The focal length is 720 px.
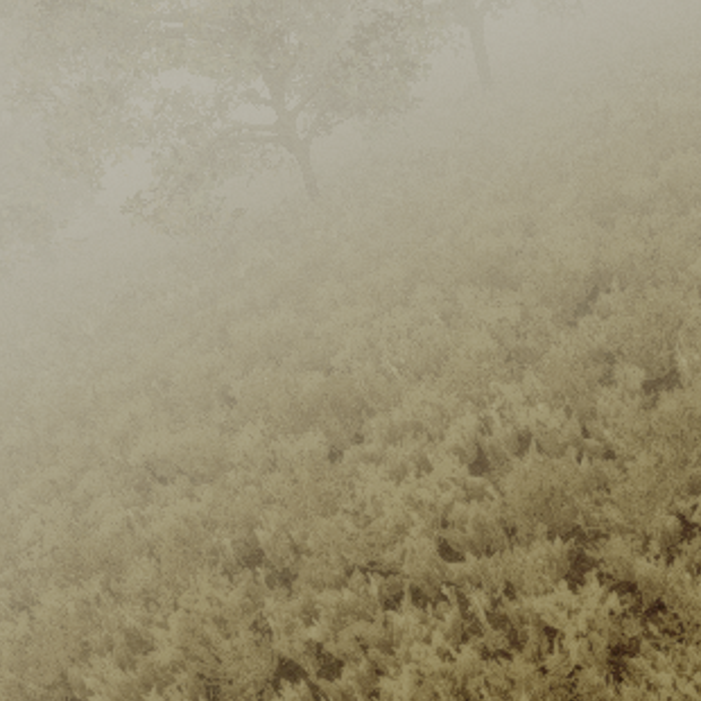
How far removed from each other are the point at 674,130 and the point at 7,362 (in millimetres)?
13229

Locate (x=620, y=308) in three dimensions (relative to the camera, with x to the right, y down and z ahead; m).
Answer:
(2.66, -0.40, 6.76)

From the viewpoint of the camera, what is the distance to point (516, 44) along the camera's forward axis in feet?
106

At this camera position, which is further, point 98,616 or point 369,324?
point 369,324

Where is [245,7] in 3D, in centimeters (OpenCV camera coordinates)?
(-170, -598, 1358)

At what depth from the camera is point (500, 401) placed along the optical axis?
643 centimetres

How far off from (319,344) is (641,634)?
600cm

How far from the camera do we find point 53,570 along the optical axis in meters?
7.19

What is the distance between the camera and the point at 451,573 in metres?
5.14

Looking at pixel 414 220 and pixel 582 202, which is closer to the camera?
pixel 582 202

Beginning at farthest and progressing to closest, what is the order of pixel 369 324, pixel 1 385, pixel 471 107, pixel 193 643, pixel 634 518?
1. pixel 471 107
2. pixel 1 385
3. pixel 369 324
4. pixel 193 643
5. pixel 634 518

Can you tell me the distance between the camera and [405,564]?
504cm

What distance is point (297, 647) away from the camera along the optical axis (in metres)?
4.91

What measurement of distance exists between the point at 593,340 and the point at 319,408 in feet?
9.73

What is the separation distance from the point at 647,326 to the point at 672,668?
3427 mm

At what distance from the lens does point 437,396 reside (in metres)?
6.87

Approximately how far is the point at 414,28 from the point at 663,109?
5178 millimetres

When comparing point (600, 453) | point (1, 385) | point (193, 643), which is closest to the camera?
point (193, 643)

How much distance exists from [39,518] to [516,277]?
6.16 meters

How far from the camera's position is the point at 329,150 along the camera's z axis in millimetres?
23522

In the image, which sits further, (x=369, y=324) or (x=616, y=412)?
(x=369, y=324)

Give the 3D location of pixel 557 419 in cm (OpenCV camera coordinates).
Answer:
(170, 56, 564)
